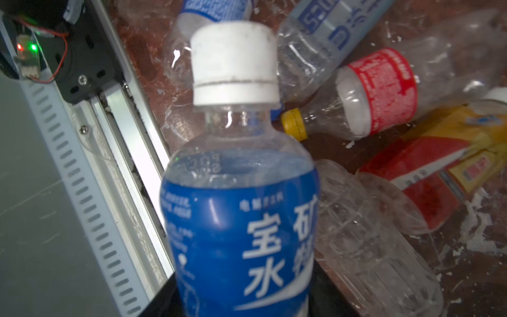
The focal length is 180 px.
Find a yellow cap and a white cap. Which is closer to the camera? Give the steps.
Yellow cap: pixel (293, 122), depth ≈ 16.3 cm
White cap: pixel (235, 62), depth ≈ 5.8 cm
Compare the depths: 5.8 < 16.3
Closer to the camera: white cap
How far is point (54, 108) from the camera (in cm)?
20.8
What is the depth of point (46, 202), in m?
0.21
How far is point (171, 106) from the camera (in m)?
0.20
